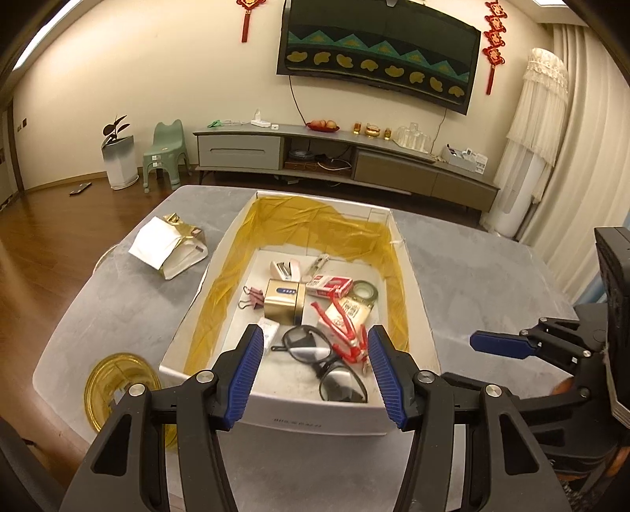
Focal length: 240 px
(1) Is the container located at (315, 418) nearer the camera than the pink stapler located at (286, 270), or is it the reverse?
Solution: the container
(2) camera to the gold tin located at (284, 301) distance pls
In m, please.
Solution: about 0.302 m
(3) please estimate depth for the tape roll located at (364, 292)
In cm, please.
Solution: about 38.5 cm
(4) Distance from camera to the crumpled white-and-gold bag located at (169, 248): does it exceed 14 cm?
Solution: yes
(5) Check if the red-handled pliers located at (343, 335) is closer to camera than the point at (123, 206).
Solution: yes
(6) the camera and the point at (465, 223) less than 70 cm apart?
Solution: no
